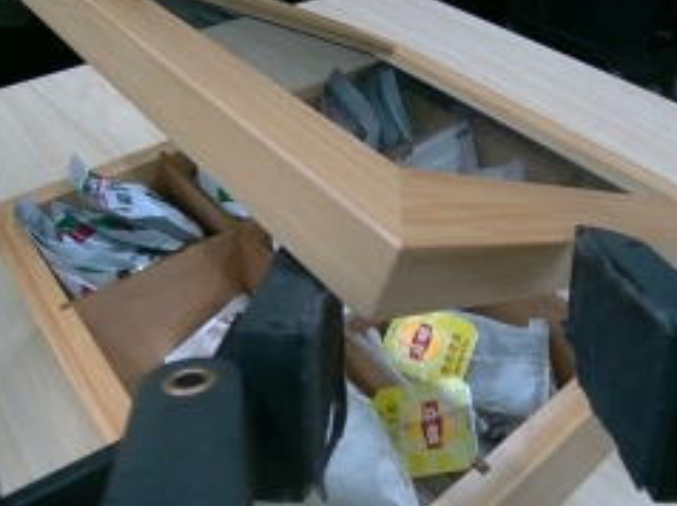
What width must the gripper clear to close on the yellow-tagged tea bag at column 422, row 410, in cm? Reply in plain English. The physical width of the yellow-tagged tea bag at column 422, row 410 comes out to 2.5 centimetres.
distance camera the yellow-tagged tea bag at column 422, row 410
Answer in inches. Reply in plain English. In camera coordinates, the yellow-tagged tea bag at column 422, row 410 has a depth of 7.6 inches.
